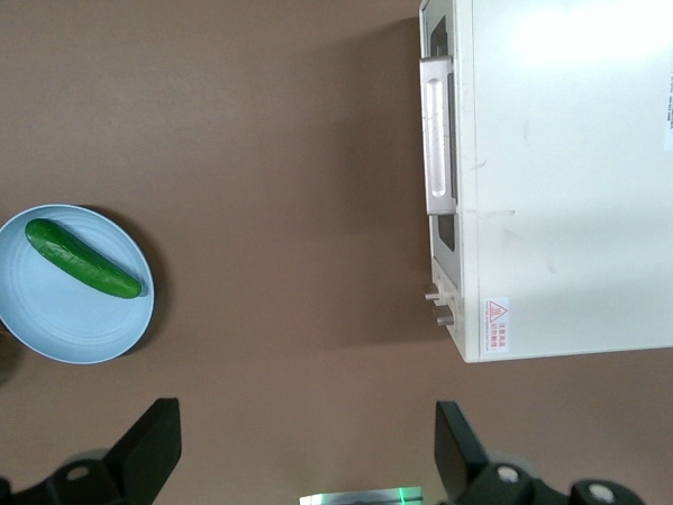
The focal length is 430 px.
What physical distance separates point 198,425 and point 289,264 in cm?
29.2

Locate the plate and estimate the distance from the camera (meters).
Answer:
(46, 309), 0.602 meters

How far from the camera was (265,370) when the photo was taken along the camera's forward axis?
0.631m

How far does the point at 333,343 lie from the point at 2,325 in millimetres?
469

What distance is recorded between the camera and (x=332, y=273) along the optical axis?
595 mm

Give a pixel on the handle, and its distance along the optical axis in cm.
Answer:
[437,133], 36.9 cm

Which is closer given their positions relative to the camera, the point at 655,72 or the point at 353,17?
the point at 655,72

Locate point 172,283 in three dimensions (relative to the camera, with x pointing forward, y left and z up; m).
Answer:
(0.599, 0.226, -0.043)

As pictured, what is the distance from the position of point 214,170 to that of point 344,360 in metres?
0.319

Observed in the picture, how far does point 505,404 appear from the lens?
64.3cm

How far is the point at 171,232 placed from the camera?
0.581 meters

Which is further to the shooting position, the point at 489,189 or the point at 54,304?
the point at 54,304

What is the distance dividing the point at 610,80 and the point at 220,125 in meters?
0.420

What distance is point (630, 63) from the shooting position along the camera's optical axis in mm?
336

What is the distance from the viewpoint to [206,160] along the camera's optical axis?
1.830ft

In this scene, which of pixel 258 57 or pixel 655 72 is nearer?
pixel 655 72

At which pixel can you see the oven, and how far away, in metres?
(575, 161), 0.355 metres

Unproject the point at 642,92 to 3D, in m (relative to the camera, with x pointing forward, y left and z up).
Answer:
(0.341, -0.246, 0.129)

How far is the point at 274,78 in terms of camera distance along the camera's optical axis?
533mm

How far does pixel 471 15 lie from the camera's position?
0.332 m
